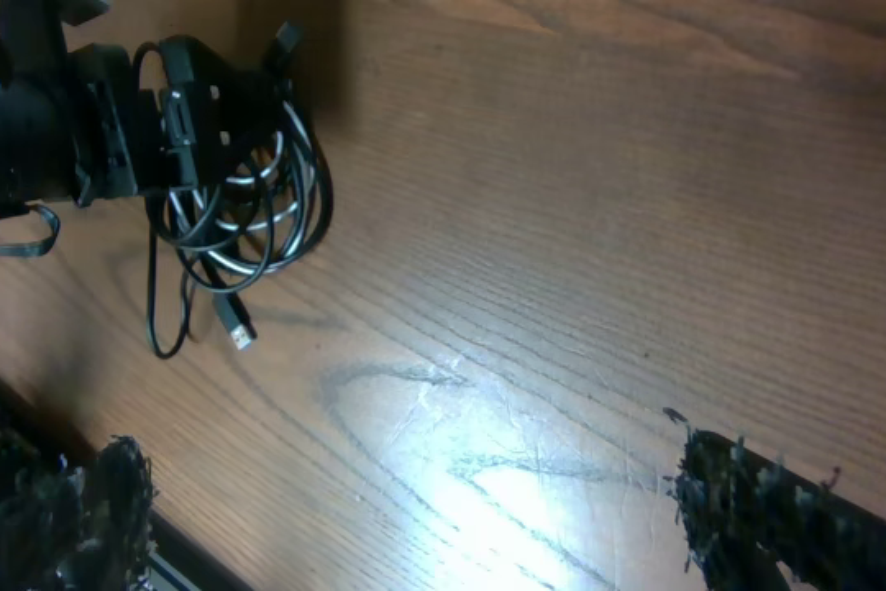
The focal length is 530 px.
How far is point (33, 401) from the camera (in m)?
0.461
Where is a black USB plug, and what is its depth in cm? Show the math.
Pixel: (232, 311)
Opposite edges: (223, 294), (248, 346)
Span in the image = sqrt((248 - 223)^2 + (346 - 294)^2) = 58 px
Real span: about 3.7 cm
Depth = focal length * real span / span in the image = 530 * 3.7 / 58 = 33.8 cm
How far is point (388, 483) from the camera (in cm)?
30.8
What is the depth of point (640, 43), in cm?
23.9
